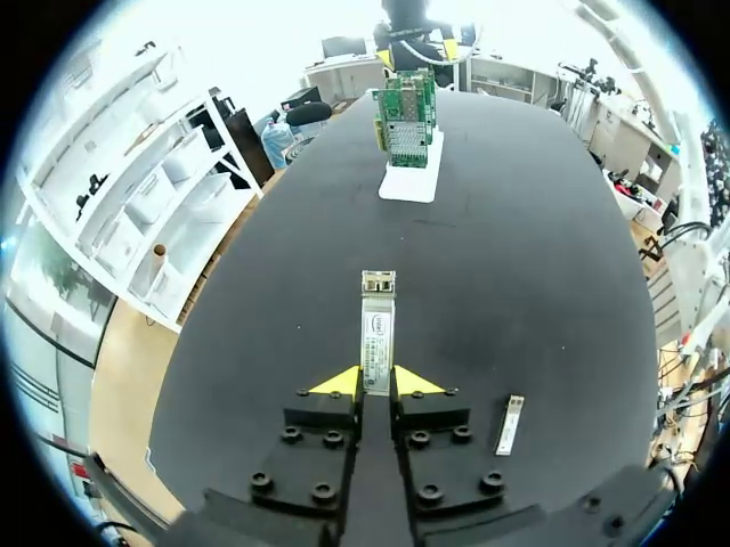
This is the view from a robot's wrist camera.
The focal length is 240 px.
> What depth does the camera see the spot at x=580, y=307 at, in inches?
Approximately 8.1 in
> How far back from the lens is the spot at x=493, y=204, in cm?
Approximately 30.3 cm
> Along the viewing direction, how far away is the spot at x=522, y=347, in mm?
Approximately 200 mm
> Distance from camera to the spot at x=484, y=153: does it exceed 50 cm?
Nope
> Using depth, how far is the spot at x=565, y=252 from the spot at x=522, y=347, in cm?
Approximately 15.4 cm
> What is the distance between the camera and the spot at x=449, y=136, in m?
Approximately 0.420 m
